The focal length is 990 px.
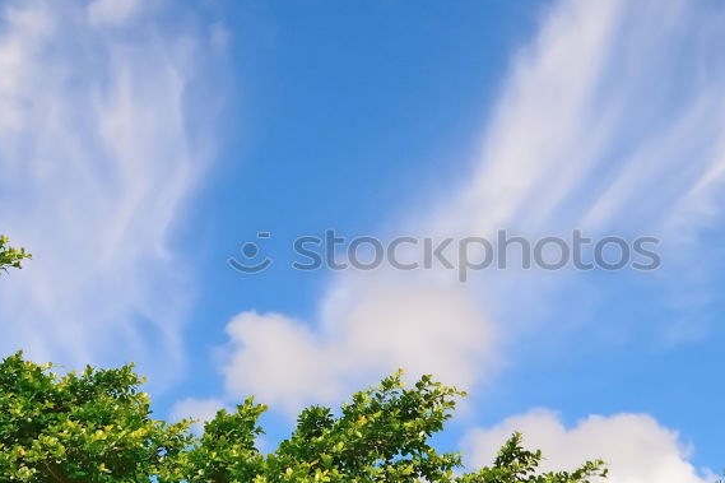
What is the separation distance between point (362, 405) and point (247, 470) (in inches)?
110

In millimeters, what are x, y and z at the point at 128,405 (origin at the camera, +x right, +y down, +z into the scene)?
(-4859, 3432, 21055)

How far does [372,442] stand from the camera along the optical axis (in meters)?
19.5

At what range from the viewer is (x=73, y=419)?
19464 mm

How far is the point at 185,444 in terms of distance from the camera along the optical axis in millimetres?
21721

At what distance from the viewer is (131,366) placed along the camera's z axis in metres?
22.3

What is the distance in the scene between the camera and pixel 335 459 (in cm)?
1966

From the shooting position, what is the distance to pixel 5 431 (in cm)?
1855

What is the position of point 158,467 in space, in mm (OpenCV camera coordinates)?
(-4170, 4646, 20713)

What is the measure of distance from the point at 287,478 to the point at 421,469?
3.59 metres

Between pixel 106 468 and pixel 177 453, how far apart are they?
3.82 m

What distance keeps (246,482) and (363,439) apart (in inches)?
92.6

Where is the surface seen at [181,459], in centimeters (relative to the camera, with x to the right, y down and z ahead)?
(-359, 435, 2004)

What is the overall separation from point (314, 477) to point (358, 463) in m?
2.22

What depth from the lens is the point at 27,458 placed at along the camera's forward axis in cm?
1652

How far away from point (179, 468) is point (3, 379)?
3.79 m

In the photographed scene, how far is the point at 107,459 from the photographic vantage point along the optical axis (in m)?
18.5

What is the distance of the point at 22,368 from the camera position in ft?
65.6
